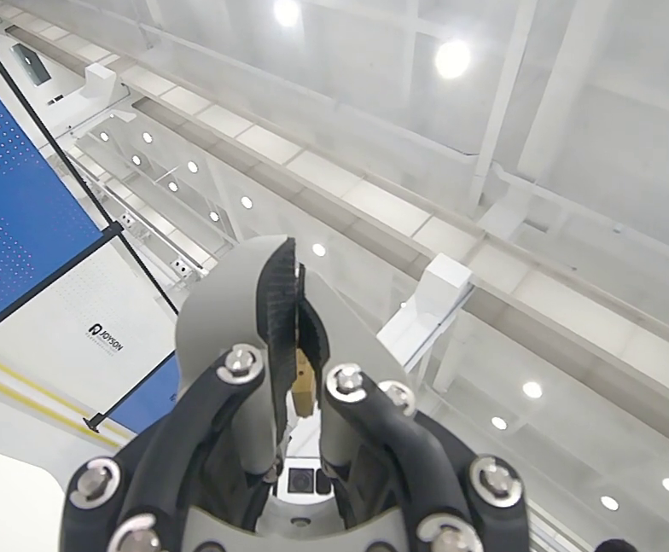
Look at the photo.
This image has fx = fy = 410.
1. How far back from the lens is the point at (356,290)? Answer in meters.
6.168 m
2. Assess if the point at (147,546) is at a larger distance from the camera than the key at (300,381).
nope
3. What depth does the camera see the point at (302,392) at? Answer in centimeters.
14.0 cm
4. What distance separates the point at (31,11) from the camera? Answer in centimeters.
760.0 cm
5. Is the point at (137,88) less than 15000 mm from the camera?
yep
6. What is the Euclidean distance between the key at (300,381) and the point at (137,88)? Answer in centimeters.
770.0 cm
